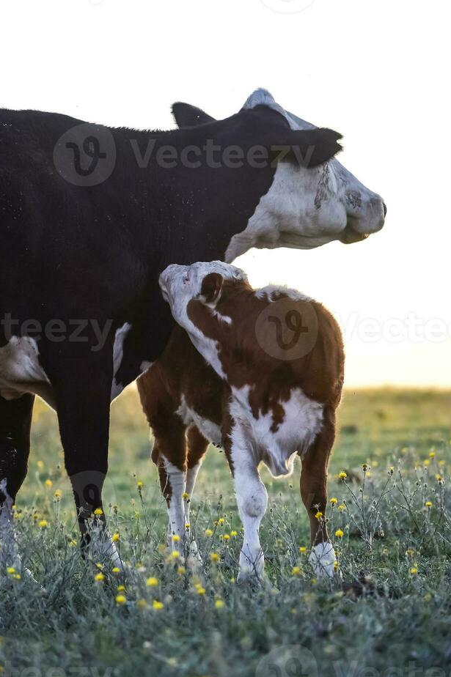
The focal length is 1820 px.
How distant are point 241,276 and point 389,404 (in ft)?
96.9

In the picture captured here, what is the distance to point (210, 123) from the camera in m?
12.3

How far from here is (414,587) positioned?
9072 mm

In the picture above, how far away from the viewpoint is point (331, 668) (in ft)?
20.6

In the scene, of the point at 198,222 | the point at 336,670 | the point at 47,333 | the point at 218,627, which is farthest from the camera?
the point at 198,222

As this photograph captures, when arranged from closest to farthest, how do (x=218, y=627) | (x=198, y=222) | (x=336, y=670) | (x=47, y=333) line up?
(x=336, y=670) → (x=218, y=627) → (x=47, y=333) → (x=198, y=222)

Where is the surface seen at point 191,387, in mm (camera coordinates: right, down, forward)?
(-212, 307, 11453)

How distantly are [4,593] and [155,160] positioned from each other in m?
3.58

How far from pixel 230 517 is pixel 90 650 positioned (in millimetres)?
8428

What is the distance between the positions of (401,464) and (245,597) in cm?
653

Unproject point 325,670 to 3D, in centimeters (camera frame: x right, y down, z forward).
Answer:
(34, 114, 624)

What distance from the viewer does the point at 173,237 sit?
1151 cm

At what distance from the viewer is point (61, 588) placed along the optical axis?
917 cm

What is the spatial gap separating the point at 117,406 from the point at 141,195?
26.2 metres

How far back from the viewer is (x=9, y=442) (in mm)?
12036

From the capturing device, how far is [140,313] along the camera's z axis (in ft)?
36.3

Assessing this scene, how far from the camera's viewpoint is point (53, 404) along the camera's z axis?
11.1m

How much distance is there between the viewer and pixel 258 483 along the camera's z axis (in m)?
10.3

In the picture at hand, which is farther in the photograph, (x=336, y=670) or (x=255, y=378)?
(x=255, y=378)

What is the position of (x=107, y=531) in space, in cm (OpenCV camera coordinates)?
(-65, 106, 995)

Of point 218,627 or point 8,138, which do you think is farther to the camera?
point 8,138

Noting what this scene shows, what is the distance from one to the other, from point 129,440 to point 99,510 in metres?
20.8
